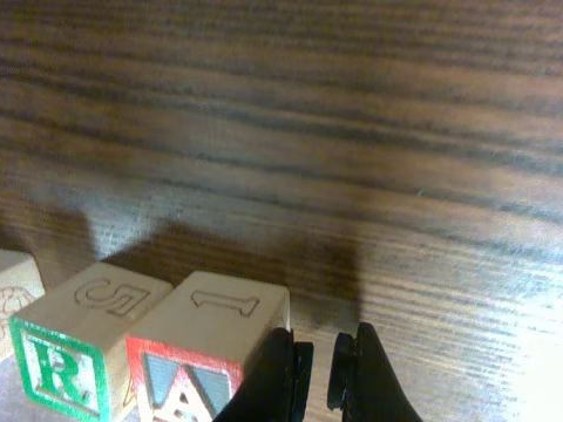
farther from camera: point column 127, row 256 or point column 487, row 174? point column 127, row 256
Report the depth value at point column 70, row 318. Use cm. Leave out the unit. 10.1
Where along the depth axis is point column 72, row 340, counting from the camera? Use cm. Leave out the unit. 9.5
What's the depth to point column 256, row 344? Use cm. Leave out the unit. 8.8
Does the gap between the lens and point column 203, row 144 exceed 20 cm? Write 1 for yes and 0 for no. 0
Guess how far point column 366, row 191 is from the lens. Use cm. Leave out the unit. 8.8
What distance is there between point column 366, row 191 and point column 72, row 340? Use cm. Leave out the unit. 8.0
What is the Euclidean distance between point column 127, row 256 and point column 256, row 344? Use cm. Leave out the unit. 5.7
